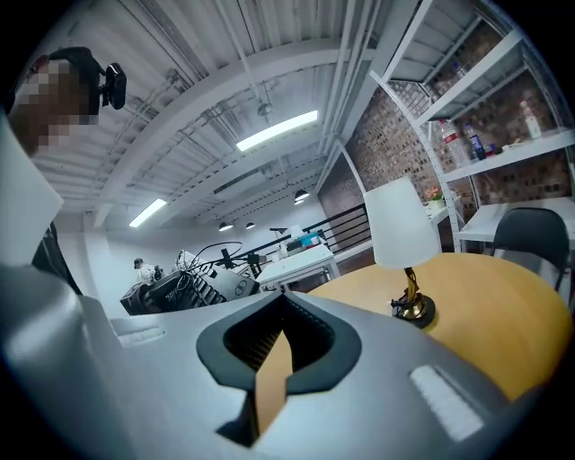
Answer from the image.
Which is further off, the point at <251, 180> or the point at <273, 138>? point at <251, 180>
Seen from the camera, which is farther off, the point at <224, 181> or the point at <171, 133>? point at <224, 181>
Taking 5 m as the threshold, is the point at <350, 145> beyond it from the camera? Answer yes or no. No.
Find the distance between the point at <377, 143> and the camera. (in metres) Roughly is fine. 1.8
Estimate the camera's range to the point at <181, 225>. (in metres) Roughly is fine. 4.4
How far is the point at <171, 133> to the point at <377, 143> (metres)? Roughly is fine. 3.0
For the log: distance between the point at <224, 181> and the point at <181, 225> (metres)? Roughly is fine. 3.0
